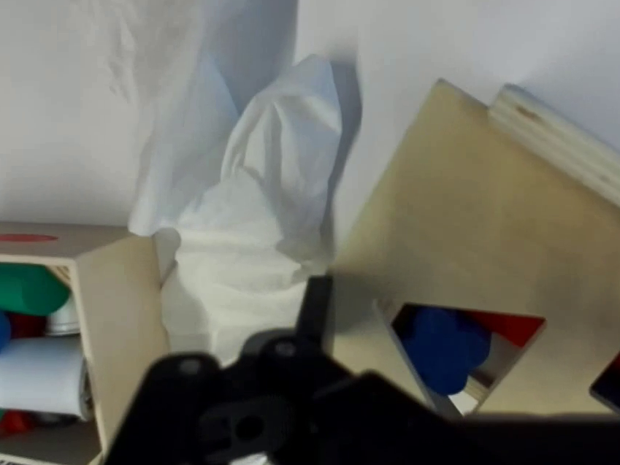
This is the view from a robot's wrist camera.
The range from the camera to point 445,171 is 5.7 inches.
The range from the camera to point 563,68 is 9.3 inches.
The range from the camera to point 372,117 is 10.8 inches.
